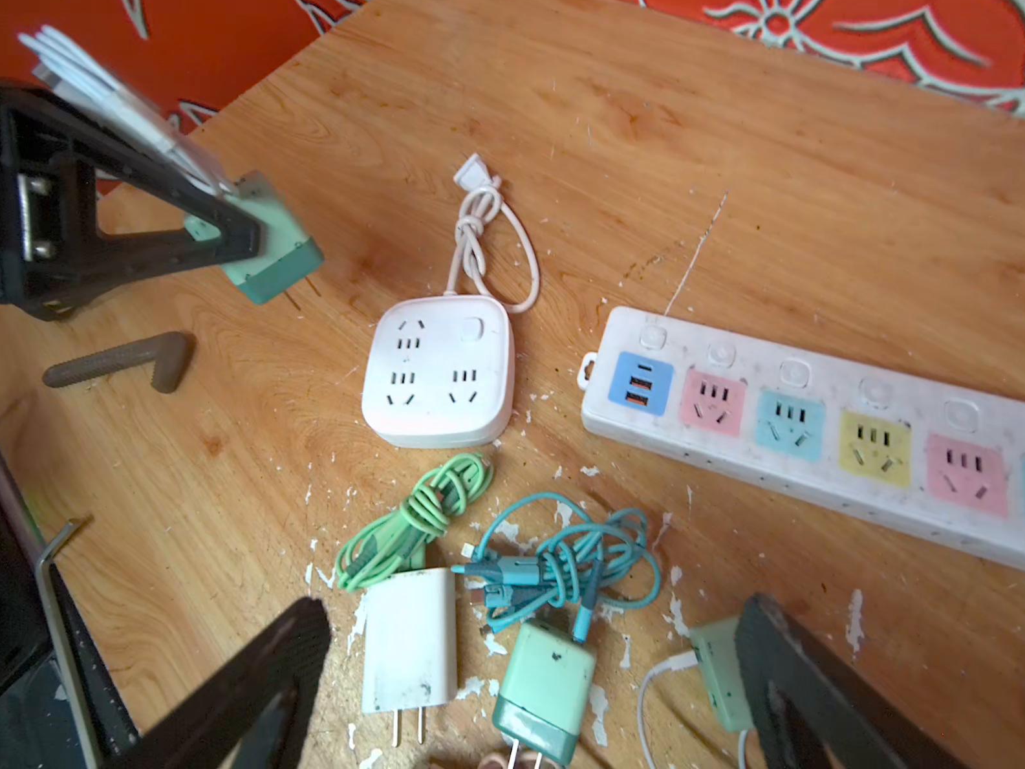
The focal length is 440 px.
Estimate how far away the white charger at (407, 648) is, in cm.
22.7
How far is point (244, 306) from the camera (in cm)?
37.6
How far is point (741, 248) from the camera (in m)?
0.338
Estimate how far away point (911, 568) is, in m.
0.235
